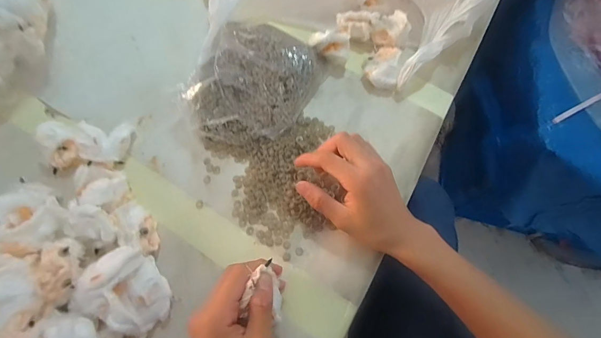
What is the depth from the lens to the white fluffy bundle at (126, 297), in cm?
31.5
